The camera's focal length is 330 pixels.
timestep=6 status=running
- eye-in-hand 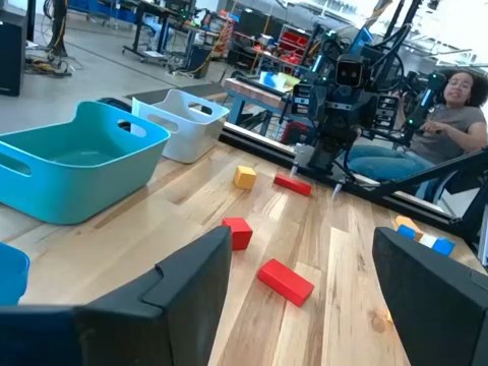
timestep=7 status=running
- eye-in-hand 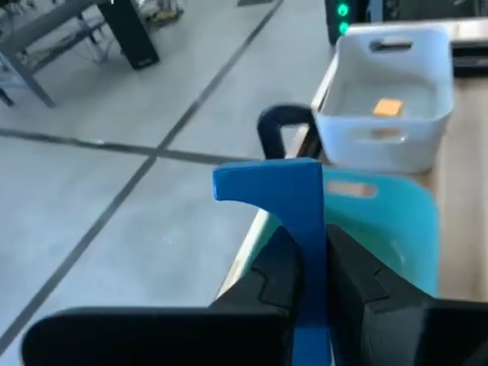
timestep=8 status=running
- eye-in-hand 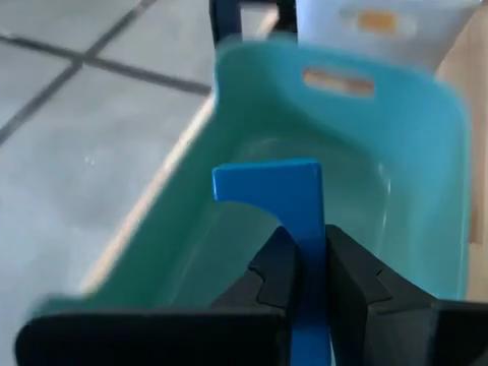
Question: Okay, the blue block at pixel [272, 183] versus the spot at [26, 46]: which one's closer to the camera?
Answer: The blue block at pixel [272, 183].

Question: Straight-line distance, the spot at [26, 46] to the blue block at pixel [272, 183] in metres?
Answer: About 2.19 m.

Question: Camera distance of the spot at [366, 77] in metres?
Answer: About 0.19 m.

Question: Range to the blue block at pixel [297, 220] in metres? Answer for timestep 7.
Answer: About 0.09 m.

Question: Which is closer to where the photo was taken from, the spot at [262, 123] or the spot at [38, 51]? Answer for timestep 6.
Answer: The spot at [262, 123].

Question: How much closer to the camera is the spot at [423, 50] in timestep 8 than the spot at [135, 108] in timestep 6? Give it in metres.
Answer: 0.34 m.

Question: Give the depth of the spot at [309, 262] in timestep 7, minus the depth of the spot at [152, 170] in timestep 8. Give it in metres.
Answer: -1.23 m.

